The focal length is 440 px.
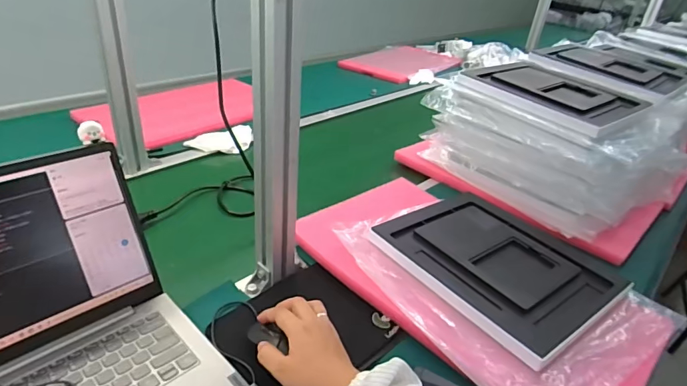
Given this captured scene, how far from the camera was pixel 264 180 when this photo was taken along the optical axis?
550 mm

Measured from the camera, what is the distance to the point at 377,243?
68.7 cm

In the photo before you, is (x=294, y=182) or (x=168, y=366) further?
(x=294, y=182)

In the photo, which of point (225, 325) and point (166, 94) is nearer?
point (225, 325)

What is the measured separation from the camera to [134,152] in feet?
2.874

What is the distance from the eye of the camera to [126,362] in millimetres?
487

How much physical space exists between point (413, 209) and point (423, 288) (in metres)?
0.190

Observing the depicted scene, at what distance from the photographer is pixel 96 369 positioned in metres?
0.473

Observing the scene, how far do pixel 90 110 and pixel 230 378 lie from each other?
94.6cm

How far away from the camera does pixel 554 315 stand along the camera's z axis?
564mm

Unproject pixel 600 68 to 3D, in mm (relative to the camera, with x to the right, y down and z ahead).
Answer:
(593, -286, 1019)

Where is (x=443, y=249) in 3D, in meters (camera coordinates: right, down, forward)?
(0.153, 0.088, 0.680)

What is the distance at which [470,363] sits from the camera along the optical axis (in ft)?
1.703

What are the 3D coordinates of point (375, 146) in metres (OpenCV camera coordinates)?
(0.078, -0.111, 1.062)

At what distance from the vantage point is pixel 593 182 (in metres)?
0.739

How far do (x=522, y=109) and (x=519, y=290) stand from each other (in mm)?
358

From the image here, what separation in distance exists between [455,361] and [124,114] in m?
0.721

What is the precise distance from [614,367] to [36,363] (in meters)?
0.649

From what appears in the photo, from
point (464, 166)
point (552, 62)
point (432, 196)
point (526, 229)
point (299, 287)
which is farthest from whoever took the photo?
point (552, 62)

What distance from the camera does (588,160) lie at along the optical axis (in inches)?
28.38

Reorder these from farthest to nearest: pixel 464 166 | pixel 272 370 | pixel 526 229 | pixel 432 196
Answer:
pixel 464 166
pixel 432 196
pixel 526 229
pixel 272 370

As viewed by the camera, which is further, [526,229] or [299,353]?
[526,229]

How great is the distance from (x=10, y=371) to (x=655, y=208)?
105.2 cm
